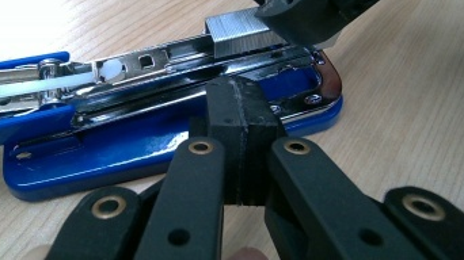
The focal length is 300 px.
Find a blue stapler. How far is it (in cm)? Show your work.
Position in the image: (86, 121)
Opposite edges: (113, 57), (138, 176)
Size in the image = sqrt((138 - 113)**2 + (176 - 57)**2) = 122 px
Actual size ~ 4.3 cm
Depth = focal length * actual size / size in the image = 300 * 4.3 / 122 = 10.6 cm
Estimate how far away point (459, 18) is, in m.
0.169
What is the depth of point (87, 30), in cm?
15.2
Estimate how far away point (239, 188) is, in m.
0.067
